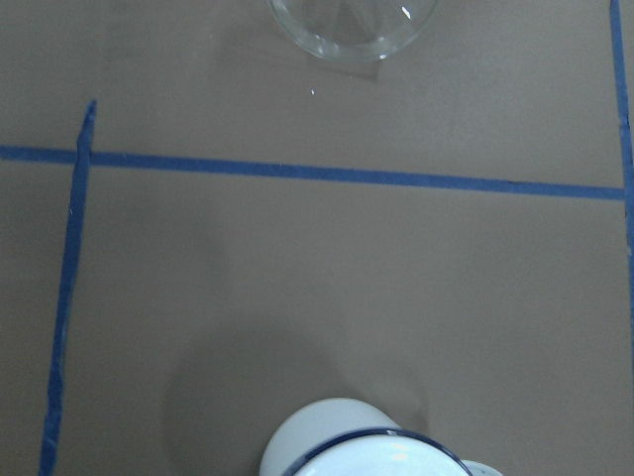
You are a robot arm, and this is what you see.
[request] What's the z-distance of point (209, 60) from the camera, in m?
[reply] approximately 0.321 m
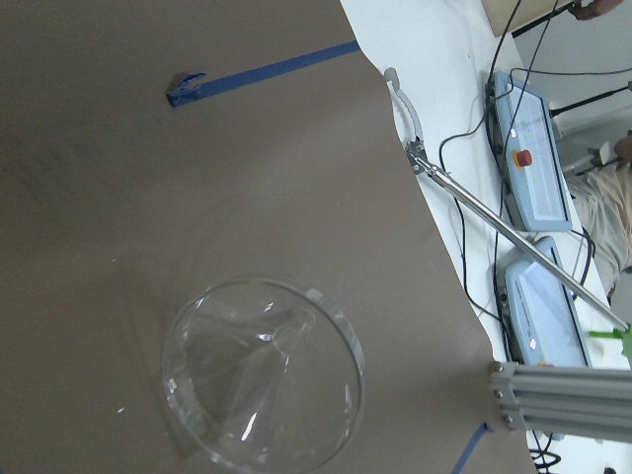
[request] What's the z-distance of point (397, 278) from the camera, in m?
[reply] approximately 0.423 m
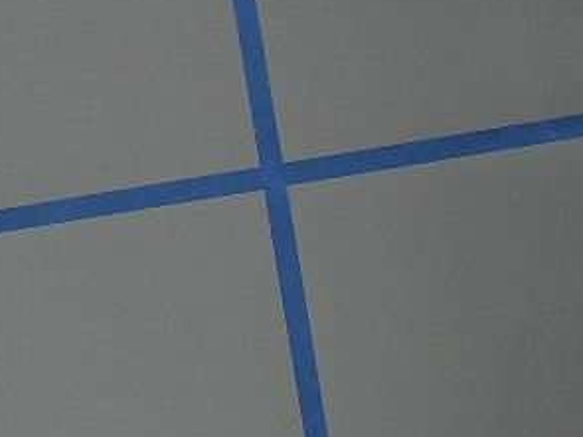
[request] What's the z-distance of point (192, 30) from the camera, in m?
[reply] approximately 0.399 m
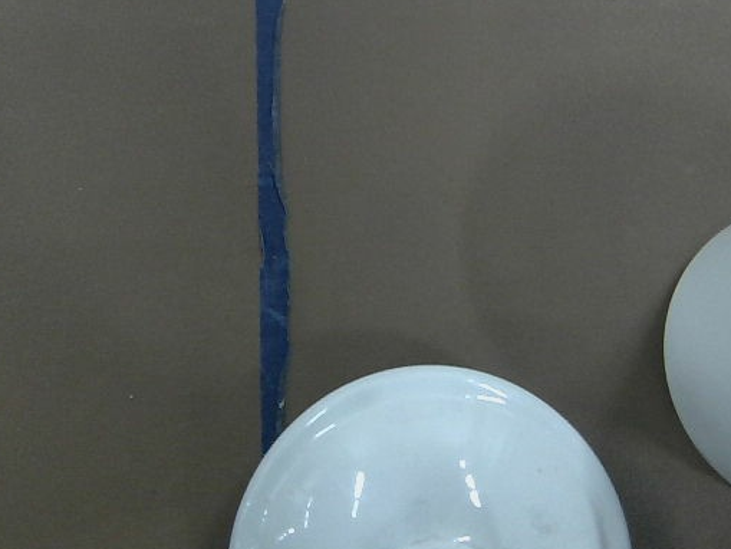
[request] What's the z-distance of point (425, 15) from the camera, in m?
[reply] approximately 0.229 m
